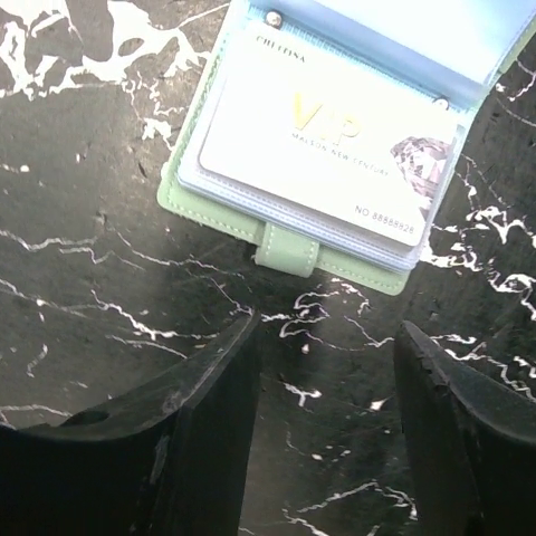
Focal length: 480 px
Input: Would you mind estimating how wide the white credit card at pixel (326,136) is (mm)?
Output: 52 millimeters
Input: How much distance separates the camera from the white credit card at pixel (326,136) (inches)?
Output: 6.7 inches
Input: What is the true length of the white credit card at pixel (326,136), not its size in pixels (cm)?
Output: 8.7 centimeters
